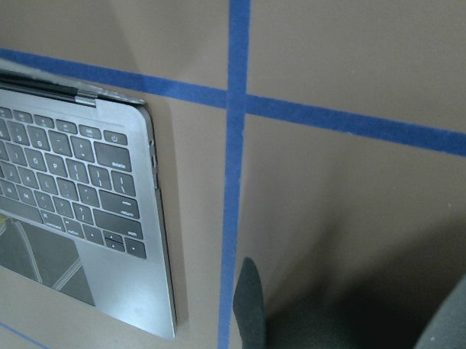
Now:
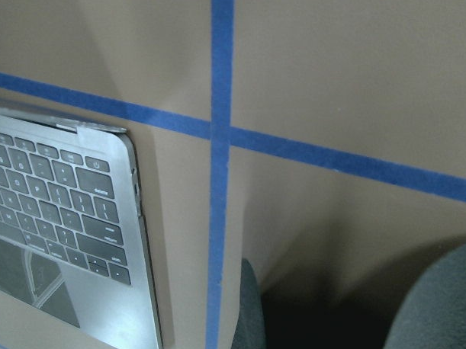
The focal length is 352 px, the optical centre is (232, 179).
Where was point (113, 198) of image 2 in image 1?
[130, 171]
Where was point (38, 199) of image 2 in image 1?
[56, 176]
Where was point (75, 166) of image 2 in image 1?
[93, 141]
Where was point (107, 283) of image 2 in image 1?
[122, 259]
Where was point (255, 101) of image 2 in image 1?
[271, 68]
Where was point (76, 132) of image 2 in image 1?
[95, 106]
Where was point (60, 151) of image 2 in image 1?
[79, 126]
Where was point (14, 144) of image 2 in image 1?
[33, 121]
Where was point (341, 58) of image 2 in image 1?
[355, 20]
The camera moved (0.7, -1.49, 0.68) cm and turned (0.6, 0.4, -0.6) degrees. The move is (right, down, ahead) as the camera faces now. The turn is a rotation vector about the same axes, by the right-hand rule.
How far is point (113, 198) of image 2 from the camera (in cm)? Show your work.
Match in image 1: (130, 171)
Lens distortion: small
Without the rotation = (130, 171) rotated by (-0.6, -0.4, 0.6) degrees = (127, 174)
Disparity in y = 174 - 198 = -24 px
Pixels from centre = 174 - 179 = -5 px
Depth = (focal length × move down - pixels from centre × move ahead) / disparity = (352 × (-1.49) - (-5) × 0.68) / (-24) = (-524.48 - (-3.4)) / (-24) = -521.08 / (-24) = 21.7 cm
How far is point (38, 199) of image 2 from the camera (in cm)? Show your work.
Match in image 1: (56, 176)
Lens distortion: small
Without the rotation = (56, 176) rotated by (-0.6, -0.4, 0.6) degrees = (53, 178)
Disparity in y = 178 - 199 = -21 px
Pixels from centre = 178 - 179 = -1 px
Depth = (focal length × move down - pixels from centre × move ahead) / disparity = (352 × (-1.49) - (-1) × 0.68) / (-21) = (-524.48 - (-0.68)) / (-21) = -523.8 / (-21) = 24.9 cm
